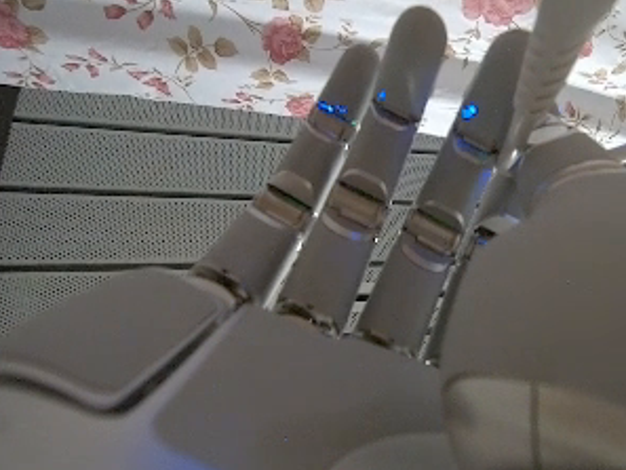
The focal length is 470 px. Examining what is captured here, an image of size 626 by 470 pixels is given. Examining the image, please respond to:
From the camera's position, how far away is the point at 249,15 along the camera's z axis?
529 mm

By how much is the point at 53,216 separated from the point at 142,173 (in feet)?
0.724

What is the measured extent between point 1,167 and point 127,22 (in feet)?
3.136

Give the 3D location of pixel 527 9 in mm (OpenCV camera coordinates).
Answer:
(239, -232, 485)

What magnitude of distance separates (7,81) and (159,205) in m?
0.721

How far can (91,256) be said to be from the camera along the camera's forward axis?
1260mm

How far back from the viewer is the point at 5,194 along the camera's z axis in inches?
50.84

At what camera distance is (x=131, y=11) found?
1.769 ft

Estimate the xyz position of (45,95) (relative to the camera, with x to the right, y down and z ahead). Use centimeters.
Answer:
(-70.1, -34.8, 142.5)

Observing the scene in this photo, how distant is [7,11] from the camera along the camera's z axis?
540 mm

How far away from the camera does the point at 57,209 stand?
1.295 m

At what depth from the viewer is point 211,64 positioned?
22.69 inches

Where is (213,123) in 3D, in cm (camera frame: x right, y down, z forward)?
(-27.6, -30.4, 146.0)

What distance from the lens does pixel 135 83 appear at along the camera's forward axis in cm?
61.6

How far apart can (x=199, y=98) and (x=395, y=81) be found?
55.8cm

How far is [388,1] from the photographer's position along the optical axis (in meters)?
0.488
